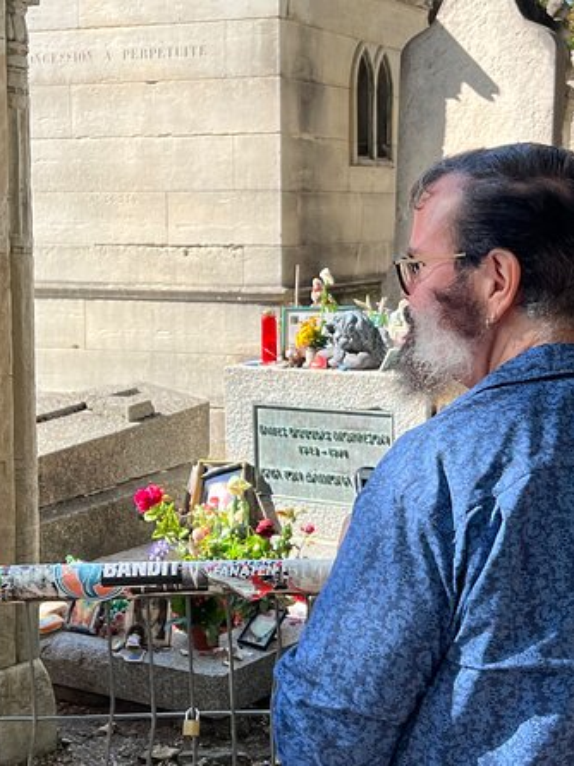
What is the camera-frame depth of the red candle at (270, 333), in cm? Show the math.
Edges: (269, 310), (269, 364)
True size across the line of sight ≈ 36.1 cm
Apparent size = 364 − 310 = 54 px
Focal length ≈ 1450 px
Distance from the camera = focal length × true size ÷ apparent size = 1450 × 36.1 ÷ 54 = 969.4 cm
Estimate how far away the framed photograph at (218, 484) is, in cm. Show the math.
Edges: (186, 486), (256, 486)
True size across the line of sight ≈ 33.7 cm
Apparent size = 256 − 186 = 70 px
Distance from the camera = focal length × true size ÷ apparent size = 1450 × 33.7 ÷ 70 = 698.1 cm
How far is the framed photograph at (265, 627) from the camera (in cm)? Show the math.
Edges: (240, 645), (285, 609)
True size across the line of sight ≈ 23.1 cm
Apparent size = √((285 − 240)² + (645 − 609)²) = 58 px
Distance from the camera = focal length × true size ÷ apparent size = 1450 × 23.1 ÷ 58 = 577.5 cm
